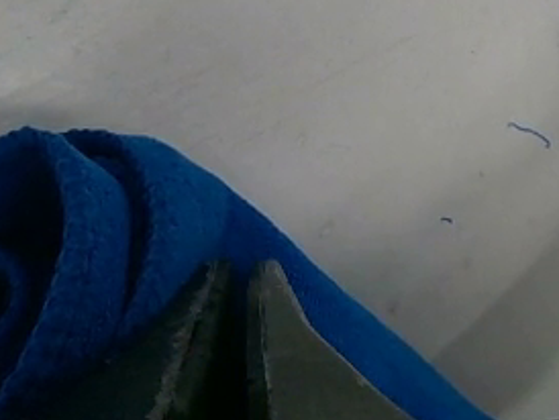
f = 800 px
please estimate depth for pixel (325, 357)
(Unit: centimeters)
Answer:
9.8 cm
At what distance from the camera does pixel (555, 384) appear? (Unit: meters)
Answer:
0.282 m
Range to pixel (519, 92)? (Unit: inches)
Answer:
9.6 in
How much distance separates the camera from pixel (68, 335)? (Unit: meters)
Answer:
0.104 m
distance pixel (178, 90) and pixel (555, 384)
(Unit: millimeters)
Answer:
184 mm
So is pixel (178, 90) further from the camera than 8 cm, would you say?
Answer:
yep
